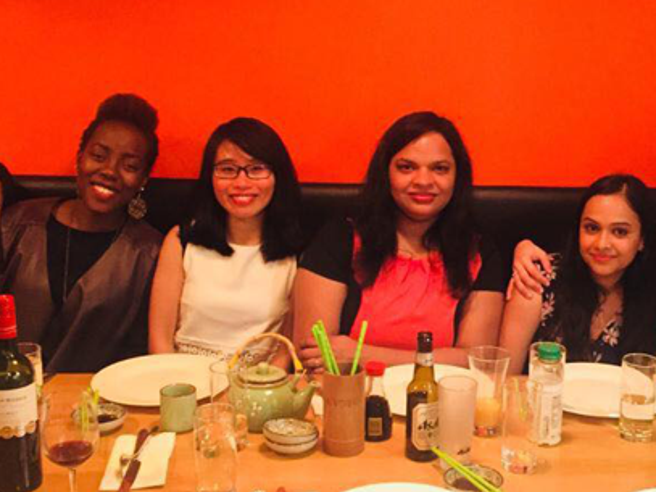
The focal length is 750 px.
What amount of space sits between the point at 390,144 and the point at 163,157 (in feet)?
3.45

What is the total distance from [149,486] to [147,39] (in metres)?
1.97

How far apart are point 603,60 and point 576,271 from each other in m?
1.00

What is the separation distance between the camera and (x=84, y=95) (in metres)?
2.94

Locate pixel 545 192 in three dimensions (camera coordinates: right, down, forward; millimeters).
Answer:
(809, -198, 2710)

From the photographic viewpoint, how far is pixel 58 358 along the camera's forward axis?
2554 millimetres

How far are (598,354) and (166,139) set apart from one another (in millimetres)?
1785

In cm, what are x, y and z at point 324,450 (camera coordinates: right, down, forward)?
(0, 39, 144)

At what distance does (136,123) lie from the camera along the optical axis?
2636 mm

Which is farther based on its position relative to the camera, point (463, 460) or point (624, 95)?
point (624, 95)

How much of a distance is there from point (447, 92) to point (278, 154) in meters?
0.79

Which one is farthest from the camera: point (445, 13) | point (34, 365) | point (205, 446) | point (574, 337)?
point (445, 13)

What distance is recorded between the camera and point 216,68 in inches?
113

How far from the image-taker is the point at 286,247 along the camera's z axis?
2.51 m

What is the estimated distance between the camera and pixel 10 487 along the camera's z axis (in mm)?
1321

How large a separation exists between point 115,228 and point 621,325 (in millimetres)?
1714

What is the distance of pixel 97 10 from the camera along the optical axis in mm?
2859

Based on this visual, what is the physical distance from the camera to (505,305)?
92.0 inches

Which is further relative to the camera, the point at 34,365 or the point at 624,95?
the point at 624,95

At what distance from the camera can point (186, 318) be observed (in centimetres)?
247

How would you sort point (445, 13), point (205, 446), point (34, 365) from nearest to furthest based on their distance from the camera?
point (205, 446) < point (34, 365) < point (445, 13)

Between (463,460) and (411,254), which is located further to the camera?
(411,254)

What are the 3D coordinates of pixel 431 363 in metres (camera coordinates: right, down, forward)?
(0.20, 0.22, 1.41)
